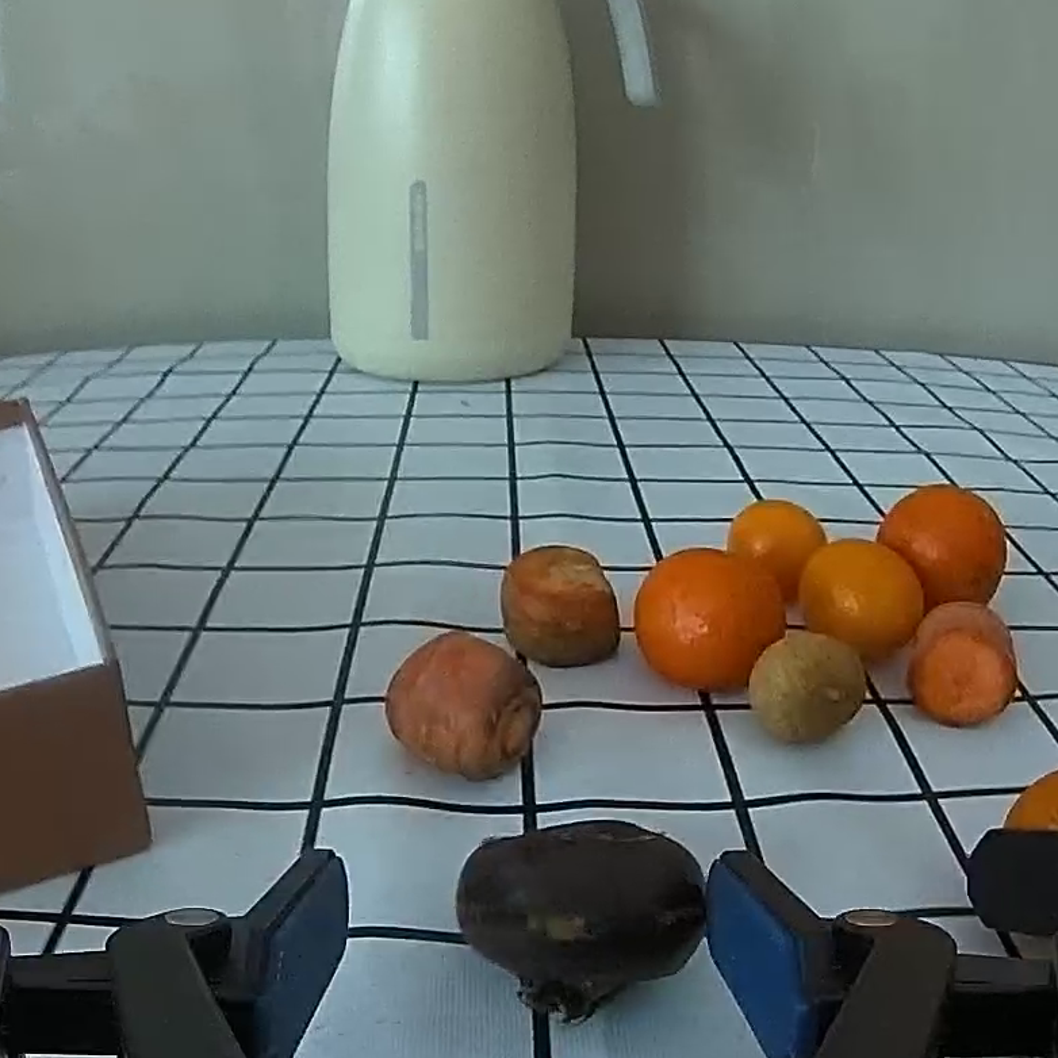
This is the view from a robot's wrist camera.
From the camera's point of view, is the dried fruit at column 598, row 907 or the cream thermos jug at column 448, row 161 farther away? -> The cream thermos jug
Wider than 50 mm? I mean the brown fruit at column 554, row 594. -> No
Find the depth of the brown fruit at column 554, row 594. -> 26.7 cm
